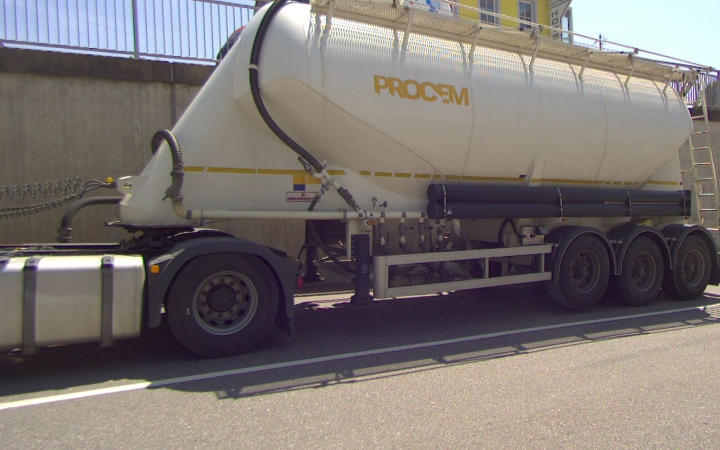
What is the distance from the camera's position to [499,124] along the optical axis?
6.19 m

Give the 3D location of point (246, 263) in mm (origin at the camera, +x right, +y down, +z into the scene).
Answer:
(-1181, 384, 5533)

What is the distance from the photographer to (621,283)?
719 cm

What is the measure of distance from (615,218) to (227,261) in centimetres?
608

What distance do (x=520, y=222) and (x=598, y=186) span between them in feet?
4.19

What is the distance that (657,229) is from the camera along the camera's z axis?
8032mm

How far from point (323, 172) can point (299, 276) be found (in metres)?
1.28

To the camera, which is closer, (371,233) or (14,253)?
(14,253)

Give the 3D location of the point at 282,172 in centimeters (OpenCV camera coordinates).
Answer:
(-88, -59, 596)

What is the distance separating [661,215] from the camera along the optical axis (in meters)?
7.95

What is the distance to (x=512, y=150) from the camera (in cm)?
636

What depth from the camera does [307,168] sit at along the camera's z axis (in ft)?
19.8

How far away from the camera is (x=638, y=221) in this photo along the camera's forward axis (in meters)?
7.77

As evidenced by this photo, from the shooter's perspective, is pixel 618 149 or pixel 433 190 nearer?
pixel 433 190

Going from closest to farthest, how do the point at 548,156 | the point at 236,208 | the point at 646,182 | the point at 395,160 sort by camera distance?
the point at 236,208 < the point at 395,160 < the point at 548,156 < the point at 646,182

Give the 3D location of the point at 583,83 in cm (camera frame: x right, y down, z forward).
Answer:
(322, -197, 692)

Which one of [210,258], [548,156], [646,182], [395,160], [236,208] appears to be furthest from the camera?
[646,182]

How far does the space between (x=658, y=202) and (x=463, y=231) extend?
134 inches

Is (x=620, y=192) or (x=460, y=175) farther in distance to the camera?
(x=620, y=192)

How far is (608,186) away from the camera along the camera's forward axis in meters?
7.31

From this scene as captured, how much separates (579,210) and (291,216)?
402cm

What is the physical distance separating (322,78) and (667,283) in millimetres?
6334

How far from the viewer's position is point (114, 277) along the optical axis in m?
4.60
